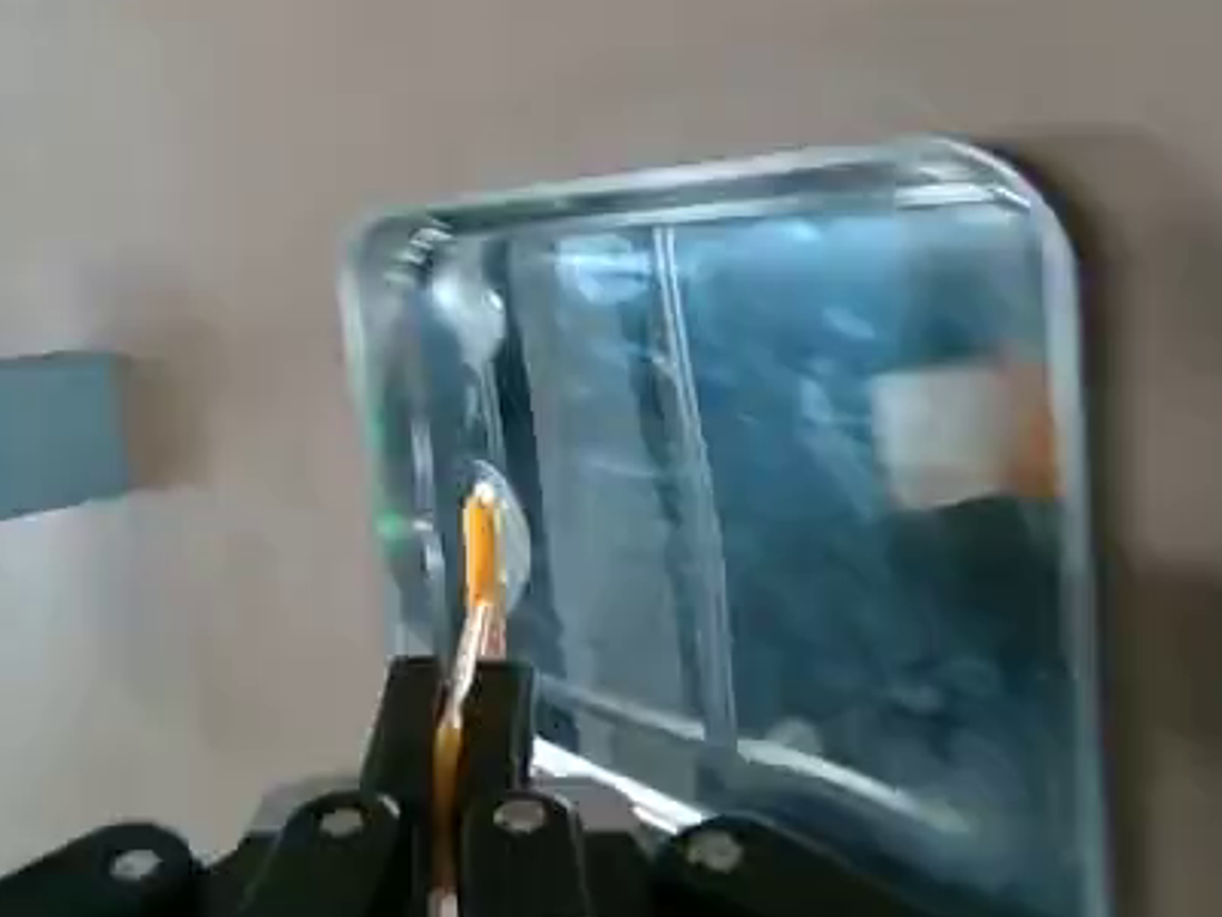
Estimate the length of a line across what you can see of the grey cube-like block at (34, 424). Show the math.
Physical size ≈ 8.9 cm
Opposite edges: (26, 359), (45, 510)
Apparent size = sqrt((45 - 26)^2 + (510 - 359)^2) = 152 px
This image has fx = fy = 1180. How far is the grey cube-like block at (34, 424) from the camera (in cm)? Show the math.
Depth = focal length * physical size / apparent size = 1180 * 8.9 / 152 = 69.1 cm
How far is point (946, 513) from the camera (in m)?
0.259
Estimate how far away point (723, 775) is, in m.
0.327
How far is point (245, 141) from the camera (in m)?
0.531
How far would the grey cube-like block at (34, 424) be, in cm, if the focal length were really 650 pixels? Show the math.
Depth = focal length * physical size / apparent size = 650 * 8.9 / 152 = 38.1 cm
